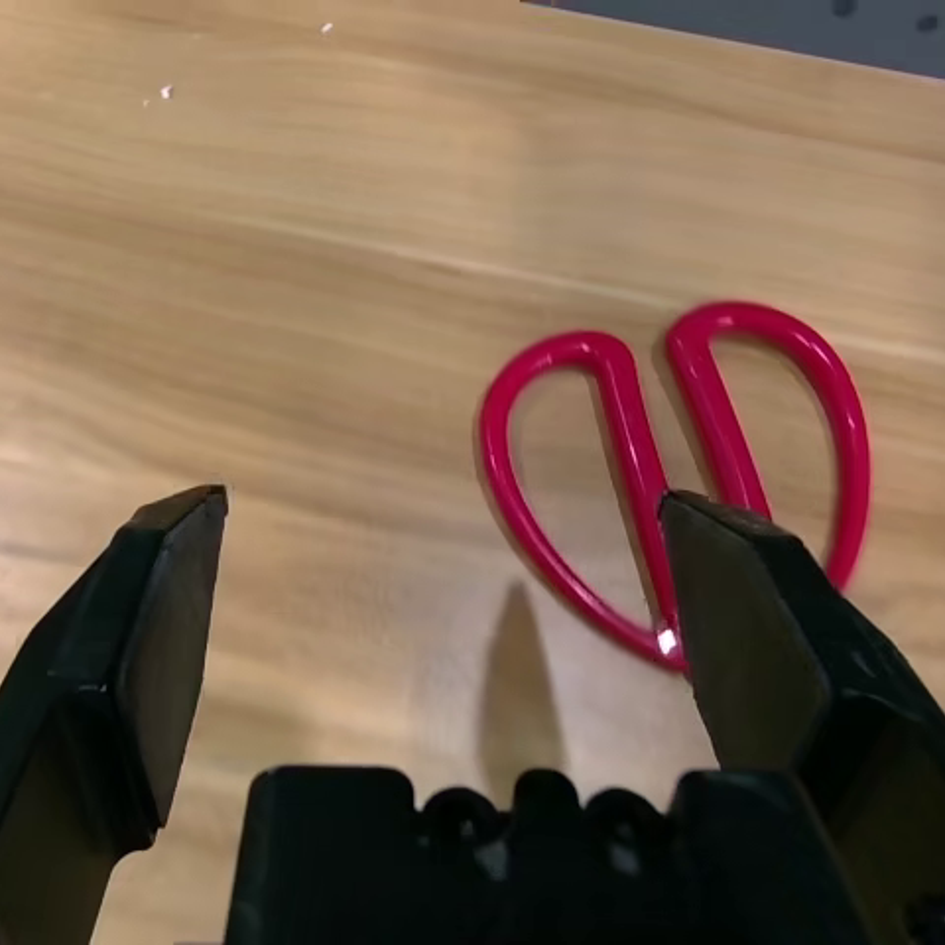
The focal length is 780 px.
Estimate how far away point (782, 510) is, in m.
0.181
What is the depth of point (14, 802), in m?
0.064
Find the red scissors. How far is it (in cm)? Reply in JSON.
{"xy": [597, 353], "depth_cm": 18.7}
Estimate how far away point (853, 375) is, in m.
0.194
